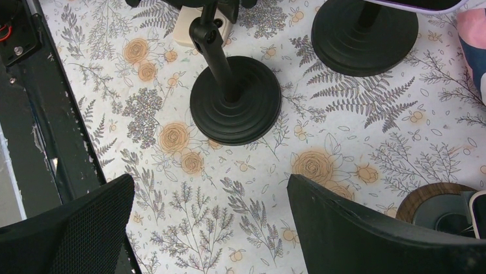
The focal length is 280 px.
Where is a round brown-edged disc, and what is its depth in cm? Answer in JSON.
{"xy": [434, 189], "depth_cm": 27.8}
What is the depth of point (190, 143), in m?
0.355
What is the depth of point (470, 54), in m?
0.273
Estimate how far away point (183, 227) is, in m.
0.335
